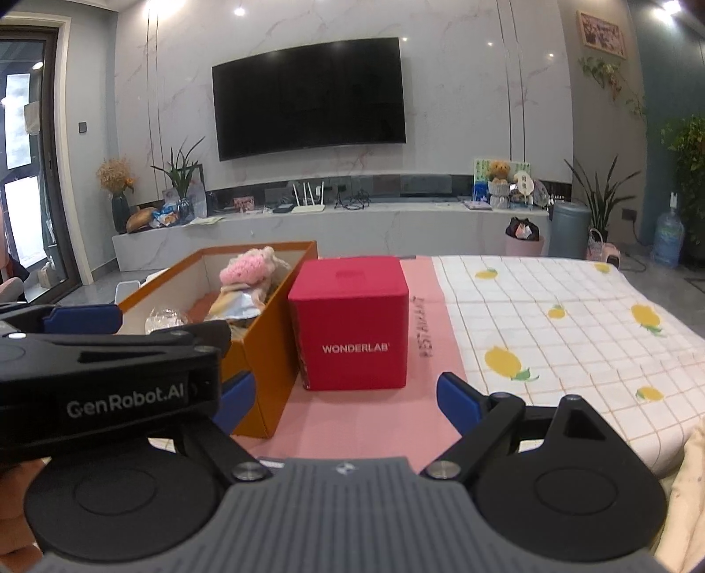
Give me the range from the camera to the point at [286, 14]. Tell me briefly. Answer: In camera coordinates, the point at [286, 14] has a depth of 151.0 centimeters.
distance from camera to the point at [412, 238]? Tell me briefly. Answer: The estimated depth of the point at [412, 238] from the camera is 183.4 centimeters.
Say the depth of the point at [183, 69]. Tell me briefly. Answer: The camera sees the point at [183, 69] at a depth of 170.2 centimeters.
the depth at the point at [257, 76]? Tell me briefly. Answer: The point at [257, 76] lies at roughly 163.8 centimeters from the camera.
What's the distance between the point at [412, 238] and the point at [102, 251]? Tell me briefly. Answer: The distance of the point at [412, 238] from the point at [102, 251] is about 238.0 centimeters.
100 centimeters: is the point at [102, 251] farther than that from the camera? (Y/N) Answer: Y
